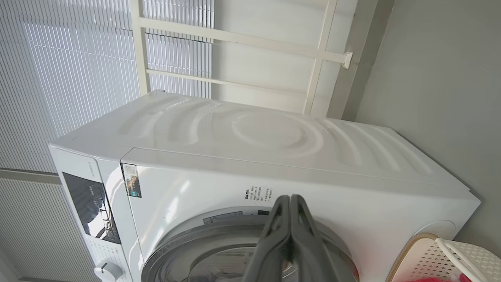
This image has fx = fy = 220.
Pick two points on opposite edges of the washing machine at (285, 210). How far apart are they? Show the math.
True size ≈ 79.8 cm
Opposite edges: (73, 210), (474, 210)
Size in pixels = 474 - 73 = 401 px
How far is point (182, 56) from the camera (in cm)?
108.3
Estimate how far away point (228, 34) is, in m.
1.038
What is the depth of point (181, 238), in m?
0.395
